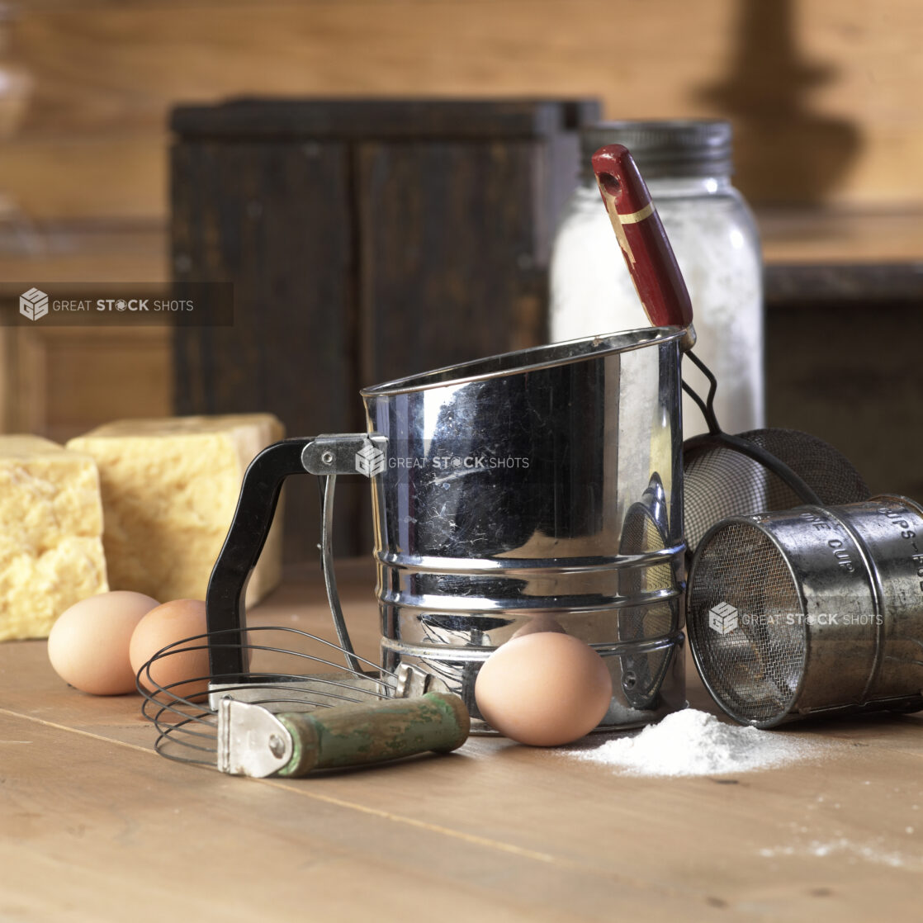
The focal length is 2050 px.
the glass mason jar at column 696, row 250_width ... 4.4 inches
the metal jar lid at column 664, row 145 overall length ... 3.0 inches
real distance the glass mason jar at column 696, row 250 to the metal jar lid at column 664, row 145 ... 2.2 inches
